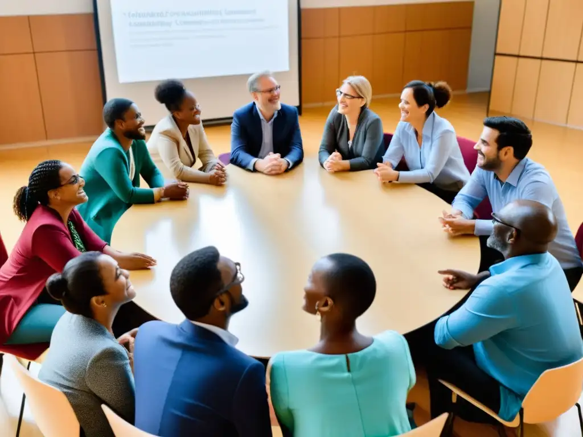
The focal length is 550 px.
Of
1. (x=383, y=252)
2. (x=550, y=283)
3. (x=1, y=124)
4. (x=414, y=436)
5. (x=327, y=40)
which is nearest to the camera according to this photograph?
(x=414, y=436)

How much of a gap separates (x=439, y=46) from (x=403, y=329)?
8133 mm

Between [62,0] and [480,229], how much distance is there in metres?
5.91

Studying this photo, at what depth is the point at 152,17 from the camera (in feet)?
22.2

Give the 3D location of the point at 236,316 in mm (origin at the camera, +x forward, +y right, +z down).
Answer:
(1959, -197, 351)

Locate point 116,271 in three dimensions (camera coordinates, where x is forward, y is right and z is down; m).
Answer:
(1.83, -0.59, 0.18)

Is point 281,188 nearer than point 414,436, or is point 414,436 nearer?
point 414,436

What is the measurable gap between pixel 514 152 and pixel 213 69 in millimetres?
5341

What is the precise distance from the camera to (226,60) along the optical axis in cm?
731

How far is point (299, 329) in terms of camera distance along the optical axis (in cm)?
188

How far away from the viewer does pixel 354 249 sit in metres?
2.41

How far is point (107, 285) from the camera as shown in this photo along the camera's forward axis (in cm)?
180

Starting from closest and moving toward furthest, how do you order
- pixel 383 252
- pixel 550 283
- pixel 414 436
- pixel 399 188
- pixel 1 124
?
pixel 414 436, pixel 550 283, pixel 383 252, pixel 399 188, pixel 1 124

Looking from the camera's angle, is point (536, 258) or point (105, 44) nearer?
point (536, 258)

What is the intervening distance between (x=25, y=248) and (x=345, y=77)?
6.94 metres

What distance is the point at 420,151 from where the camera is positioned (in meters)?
3.42

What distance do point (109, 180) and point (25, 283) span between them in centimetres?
80

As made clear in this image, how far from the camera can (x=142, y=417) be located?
1.54 metres

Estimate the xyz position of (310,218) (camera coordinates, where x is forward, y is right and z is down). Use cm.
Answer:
(274, 10, 0)

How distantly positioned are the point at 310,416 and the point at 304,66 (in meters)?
7.38

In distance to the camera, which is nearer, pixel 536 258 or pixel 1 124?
pixel 536 258

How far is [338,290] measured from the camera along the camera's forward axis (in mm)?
1511

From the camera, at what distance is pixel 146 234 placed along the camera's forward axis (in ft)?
8.52
